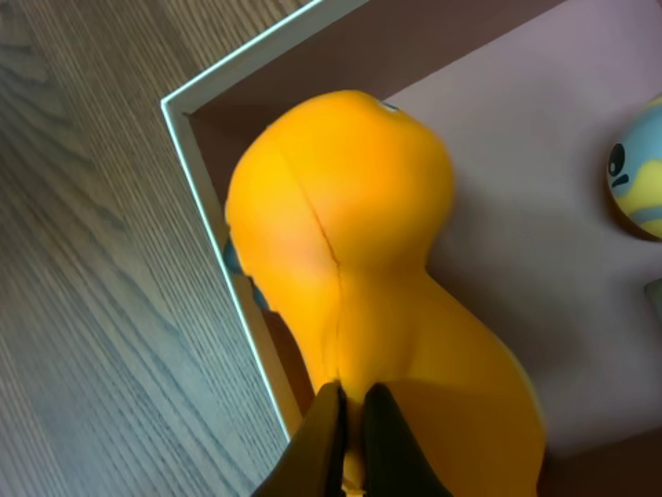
point <295, 363> range from camera - 0.148 m
depth reading for point <339, 202> - 0.093 m
deeper of point <77, 349> and point <495, 265> - point <77, 349>
estimated depth of point <545, 224> - 0.199 m
point <324, 54> distance from lens - 0.163 m
measured distance point <495, 265> to point <26, 115> - 0.309 m
